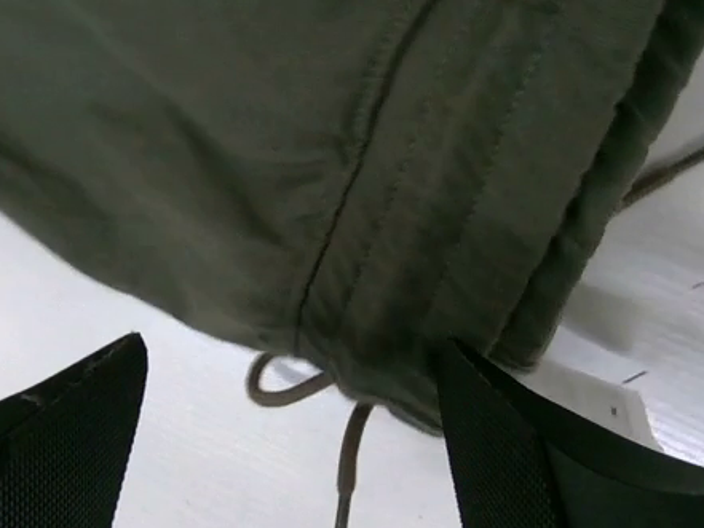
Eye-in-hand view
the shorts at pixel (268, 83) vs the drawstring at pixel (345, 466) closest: shorts
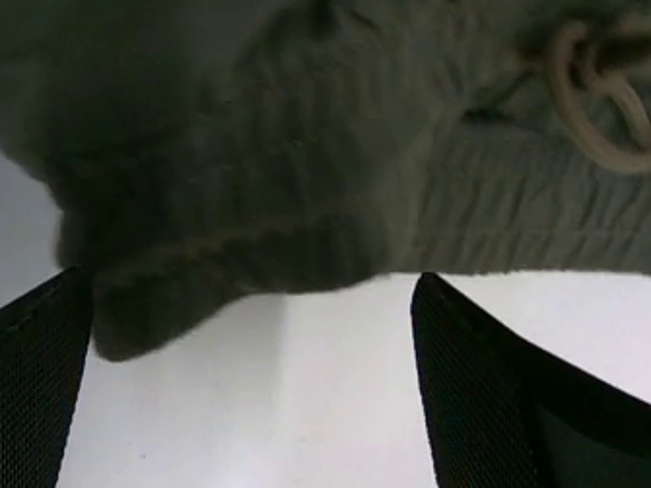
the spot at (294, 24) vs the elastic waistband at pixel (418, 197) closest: spot at (294, 24)
